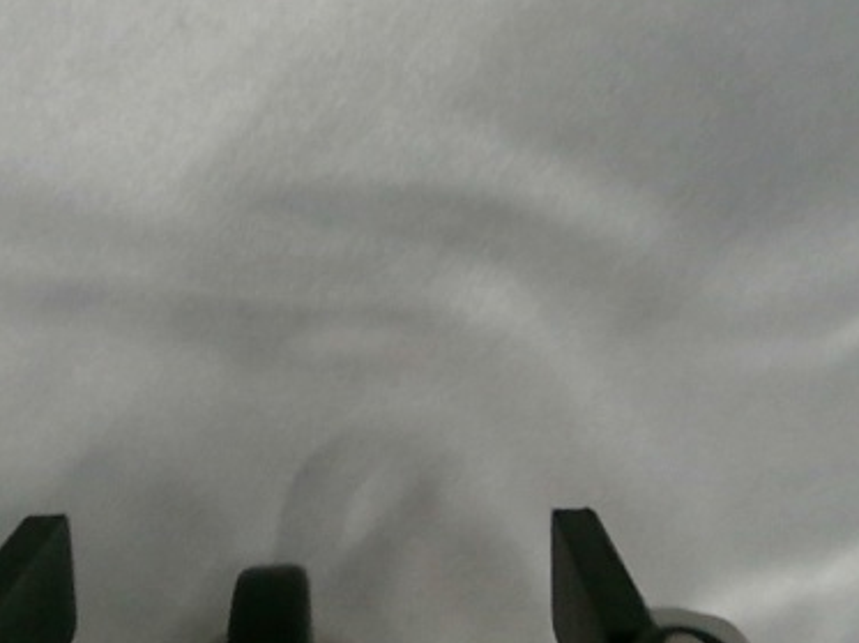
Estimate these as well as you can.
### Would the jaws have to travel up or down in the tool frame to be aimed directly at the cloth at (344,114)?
up

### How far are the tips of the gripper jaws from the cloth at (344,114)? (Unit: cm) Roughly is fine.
9 centimetres

